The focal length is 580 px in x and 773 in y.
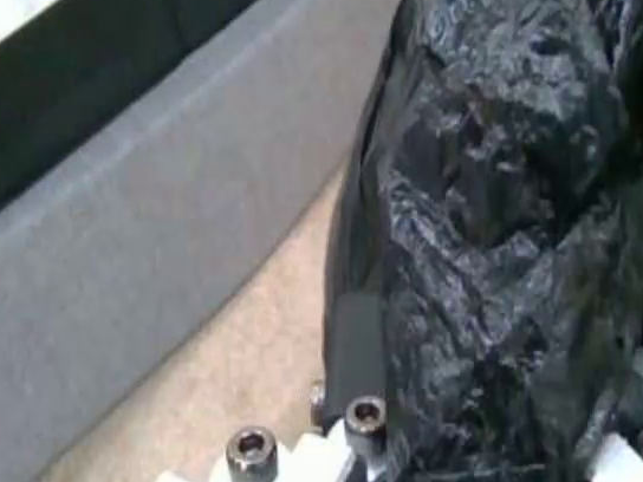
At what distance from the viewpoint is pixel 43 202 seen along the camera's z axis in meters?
0.45

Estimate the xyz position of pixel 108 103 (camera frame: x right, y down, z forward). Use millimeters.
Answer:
(-172, -83, 485)

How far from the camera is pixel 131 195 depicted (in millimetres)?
502

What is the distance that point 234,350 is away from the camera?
0.57m

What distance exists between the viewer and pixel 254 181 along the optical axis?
23.67 inches

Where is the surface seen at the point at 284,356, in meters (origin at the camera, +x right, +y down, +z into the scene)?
(-0.035, 0.083, 0.554)

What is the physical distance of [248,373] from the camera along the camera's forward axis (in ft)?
1.81

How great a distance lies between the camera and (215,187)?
0.56 meters

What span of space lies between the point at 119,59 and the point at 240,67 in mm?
114

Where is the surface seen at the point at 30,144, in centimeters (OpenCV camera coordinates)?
(-21.4, -5.3, 44.4)

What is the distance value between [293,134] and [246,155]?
0.07m

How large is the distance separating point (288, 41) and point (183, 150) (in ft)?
0.49

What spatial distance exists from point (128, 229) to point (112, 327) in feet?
0.23

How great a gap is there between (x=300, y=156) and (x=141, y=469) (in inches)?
11.59

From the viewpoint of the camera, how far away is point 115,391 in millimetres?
546

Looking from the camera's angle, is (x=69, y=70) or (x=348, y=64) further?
(x=348, y=64)

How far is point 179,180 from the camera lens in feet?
1.75

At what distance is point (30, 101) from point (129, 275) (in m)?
0.14

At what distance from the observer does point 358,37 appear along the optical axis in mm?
701
